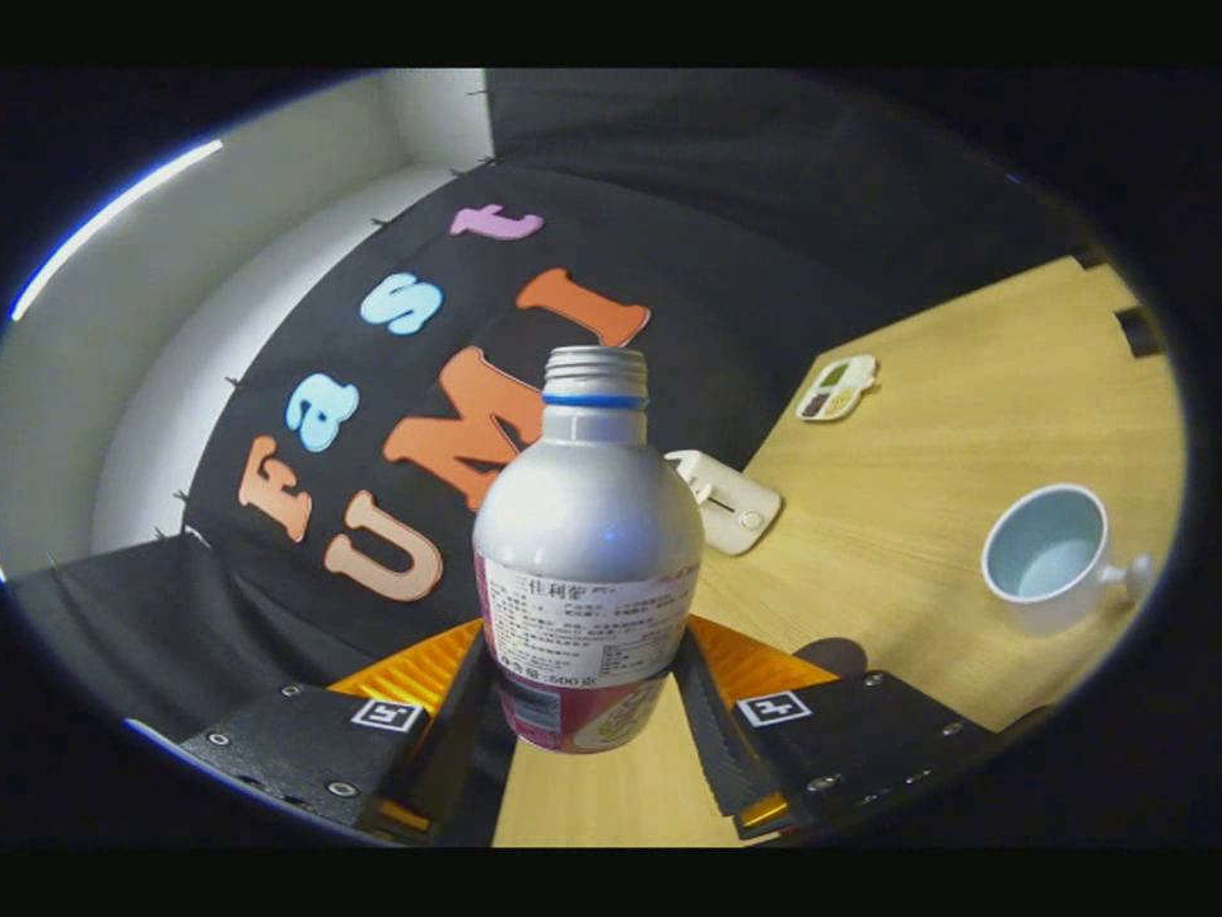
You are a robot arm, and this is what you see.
- point-to-point distance the bottle at (588, 561)–the small white dish at (836, 387): 592mm
- breadth of the bottle: 60mm
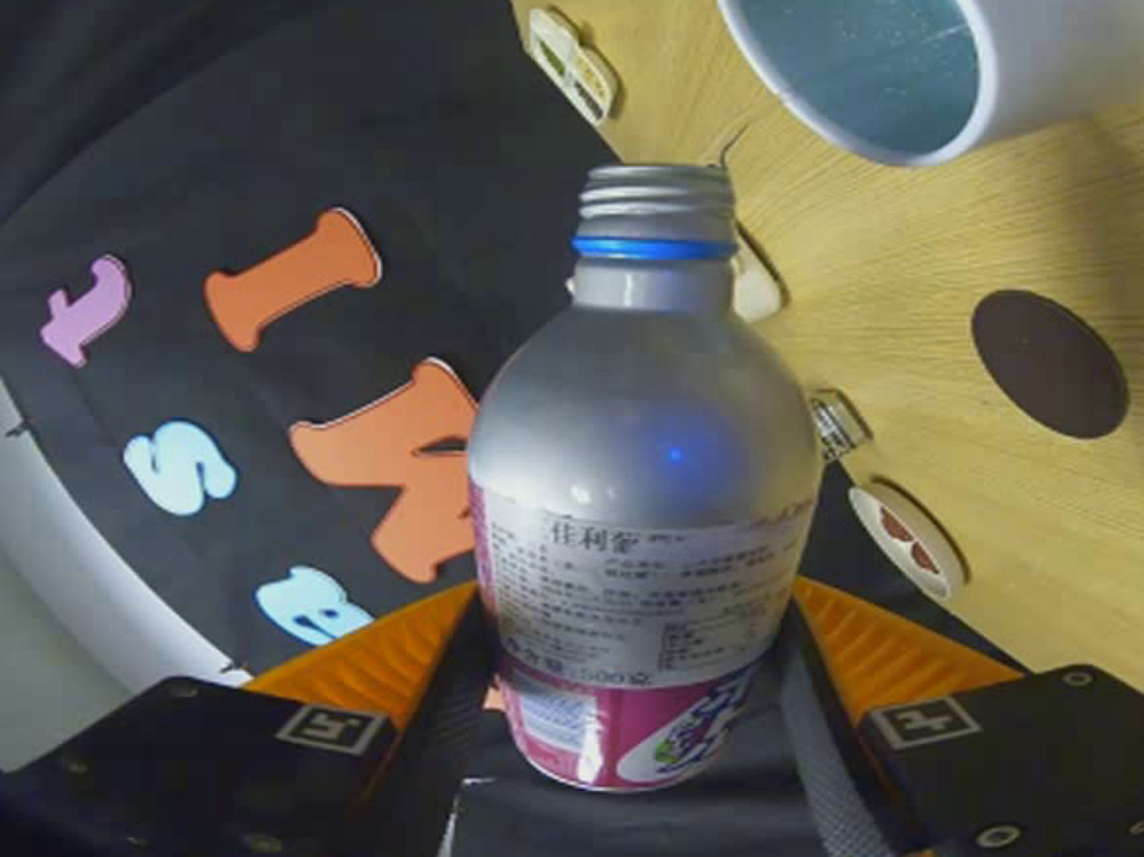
- point-to-point distance the silver aluminium bottle at (641, 455)–the dark brown round coaster at (1051, 364): 298mm
- breadth of the silver aluminium bottle: 60mm
